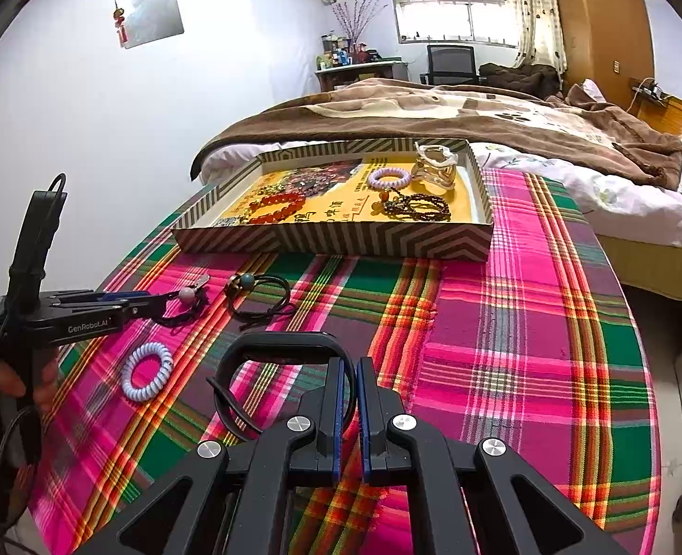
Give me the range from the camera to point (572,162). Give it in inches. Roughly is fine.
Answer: It's about 19 inches away.
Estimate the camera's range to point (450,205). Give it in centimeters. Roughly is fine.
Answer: That's 28 centimeters.
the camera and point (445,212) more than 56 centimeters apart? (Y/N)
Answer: N.
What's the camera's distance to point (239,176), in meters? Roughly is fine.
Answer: Close to 0.40 meters.
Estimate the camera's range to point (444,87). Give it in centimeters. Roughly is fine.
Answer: Maybe 146 centimeters.
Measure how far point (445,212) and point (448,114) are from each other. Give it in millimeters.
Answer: About 797 millimeters, straight-line.
